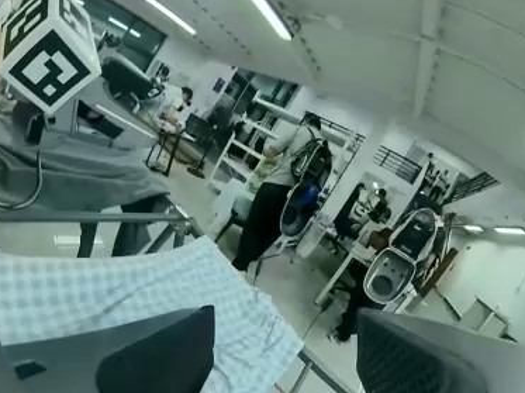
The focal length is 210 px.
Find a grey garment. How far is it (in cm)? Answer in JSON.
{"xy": [290, 144], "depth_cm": 179.2}
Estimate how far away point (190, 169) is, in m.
4.22
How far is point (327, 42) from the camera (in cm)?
243.9
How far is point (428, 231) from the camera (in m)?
1.52
